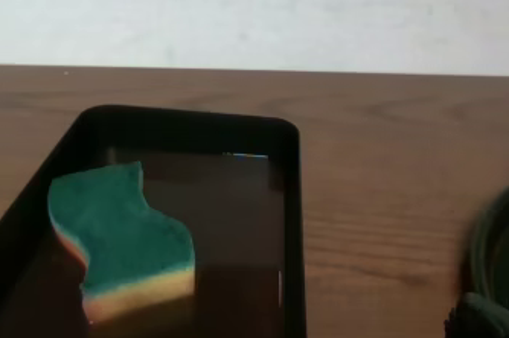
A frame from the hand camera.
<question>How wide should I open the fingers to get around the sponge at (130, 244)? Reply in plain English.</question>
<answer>The true width of the sponge at (130, 244) is 7.1 centimetres.</answer>
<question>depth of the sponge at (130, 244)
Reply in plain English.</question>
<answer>The sponge at (130, 244) is at a depth of 30.9 centimetres.</answer>
